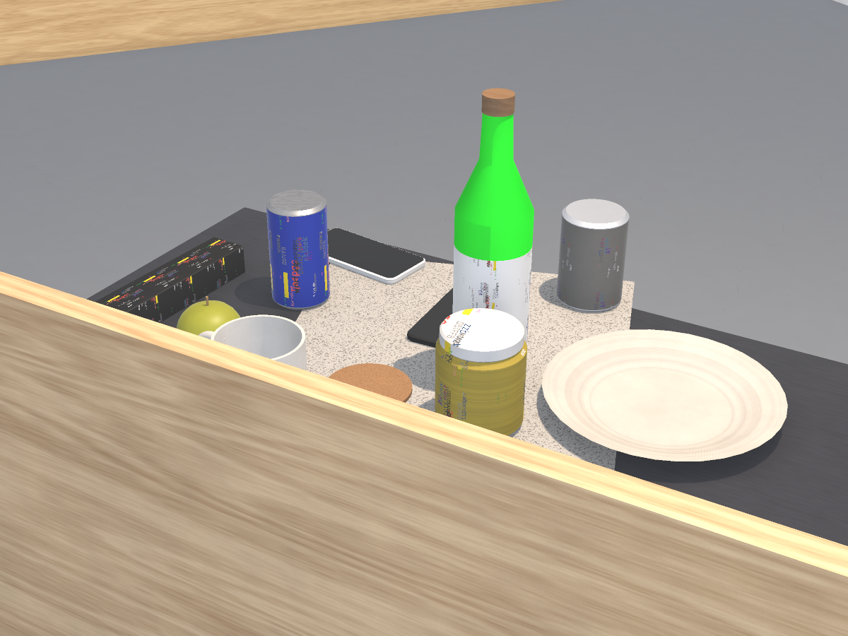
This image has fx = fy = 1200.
Q: Roughly how far is the can @ <592, 255> from the bottle @ <494, 221> in the actual scene in feet?
A: Somewhere around 0.8 feet.
Q: The can @ <592, 255> — depth in feet?
A: About 4.3 feet.
Q: Which sits further from the lens, the bottle @ <494, 221> or the phone @ <371, 257>?
A: The farther one is the phone.
Q: Could you tell me how far apart the surface at <574, 347> and the plate @ <664, 395> really are in feet?
A: Roughly 0.4 feet.
Q: Camera-to-plate @ <664, 395> range in feet?
A: 3.9 feet from the camera.
Q: Tell me how far into the scene the surface at <119, 256> sits, measured from the camera. Use feet.
A: Approximately 9.6 feet.
